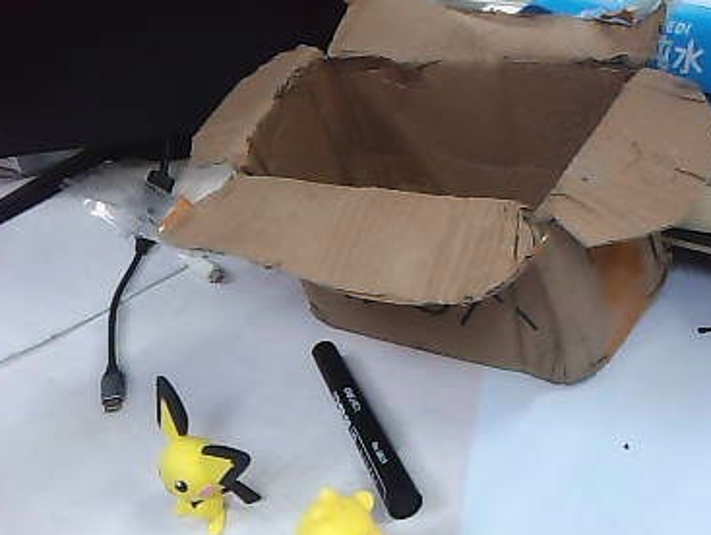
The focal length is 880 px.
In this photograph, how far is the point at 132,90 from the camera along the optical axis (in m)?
0.683

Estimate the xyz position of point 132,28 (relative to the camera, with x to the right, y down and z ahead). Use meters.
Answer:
(-0.155, -0.167, 0.651)

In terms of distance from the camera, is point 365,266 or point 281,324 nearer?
point 365,266

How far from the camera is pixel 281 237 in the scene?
43.5 cm

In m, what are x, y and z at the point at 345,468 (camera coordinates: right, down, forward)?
(-0.005, 0.105, 0.458)

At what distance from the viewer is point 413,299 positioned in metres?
0.394

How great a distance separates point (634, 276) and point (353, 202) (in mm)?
163

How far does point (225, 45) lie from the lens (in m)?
0.657

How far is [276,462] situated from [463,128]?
21.7cm

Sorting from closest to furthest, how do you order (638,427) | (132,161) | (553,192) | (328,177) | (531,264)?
(553,192) → (531,264) → (638,427) → (328,177) → (132,161)

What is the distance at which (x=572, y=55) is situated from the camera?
0.451 metres

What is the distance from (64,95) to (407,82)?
301 millimetres

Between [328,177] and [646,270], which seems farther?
[328,177]

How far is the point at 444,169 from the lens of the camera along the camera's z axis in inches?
21.37

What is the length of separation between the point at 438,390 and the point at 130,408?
7.16 inches

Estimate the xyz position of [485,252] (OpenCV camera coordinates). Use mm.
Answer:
(57, -7, 386)

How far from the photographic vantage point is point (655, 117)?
40.5 centimetres

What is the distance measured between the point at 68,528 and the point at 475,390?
0.741 ft

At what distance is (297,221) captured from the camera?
0.437 m

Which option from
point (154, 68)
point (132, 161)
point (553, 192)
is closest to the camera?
point (553, 192)

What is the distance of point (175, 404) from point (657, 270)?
278mm

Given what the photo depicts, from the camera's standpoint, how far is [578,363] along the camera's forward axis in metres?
0.470

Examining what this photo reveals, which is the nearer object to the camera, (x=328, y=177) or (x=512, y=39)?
(x=512, y=39)
